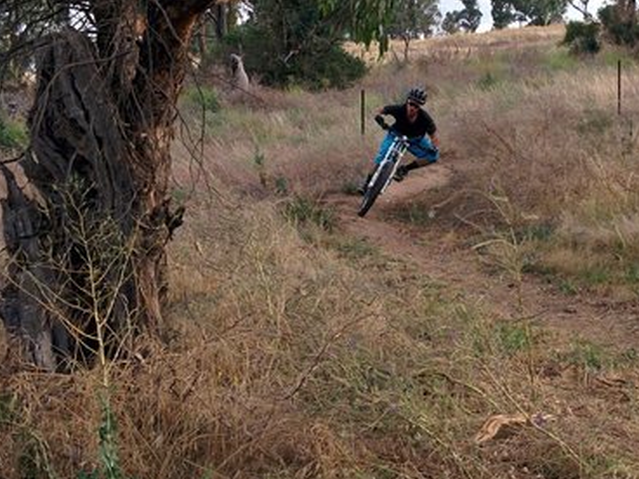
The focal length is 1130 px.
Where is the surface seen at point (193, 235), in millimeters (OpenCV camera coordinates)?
(-878, -33, 8180)

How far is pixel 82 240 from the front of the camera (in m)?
4.97

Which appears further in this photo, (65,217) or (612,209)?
(612,209)

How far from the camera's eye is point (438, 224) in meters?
11.4

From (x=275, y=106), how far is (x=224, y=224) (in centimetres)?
1515

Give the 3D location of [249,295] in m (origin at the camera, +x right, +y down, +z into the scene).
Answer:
(-0.37, 0.30, 6.14)

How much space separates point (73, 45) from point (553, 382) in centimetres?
278

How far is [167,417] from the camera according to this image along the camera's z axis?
16.1ft

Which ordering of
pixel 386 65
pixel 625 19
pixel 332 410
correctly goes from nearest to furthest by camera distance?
pixel 332 410
pixel 625 19
pixel 386 65

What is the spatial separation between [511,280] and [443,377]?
11.3 feet

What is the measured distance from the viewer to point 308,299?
19.9ft

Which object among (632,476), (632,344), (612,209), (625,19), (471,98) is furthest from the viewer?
(625,19)

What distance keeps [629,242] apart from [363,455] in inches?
188

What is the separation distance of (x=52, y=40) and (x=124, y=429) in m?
1.80

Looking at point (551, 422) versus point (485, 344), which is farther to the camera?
point (485, 344)

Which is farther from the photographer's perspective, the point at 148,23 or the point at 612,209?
the point at 612,209

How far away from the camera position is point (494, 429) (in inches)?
179

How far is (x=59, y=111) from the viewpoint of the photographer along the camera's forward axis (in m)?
5.39

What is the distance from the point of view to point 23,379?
5.08 metres

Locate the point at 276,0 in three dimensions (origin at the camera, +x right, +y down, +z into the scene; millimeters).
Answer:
(-274, -1564, 7438)

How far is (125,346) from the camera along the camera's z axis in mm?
5220

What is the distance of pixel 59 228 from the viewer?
5.43 meters

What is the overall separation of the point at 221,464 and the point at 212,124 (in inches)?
631
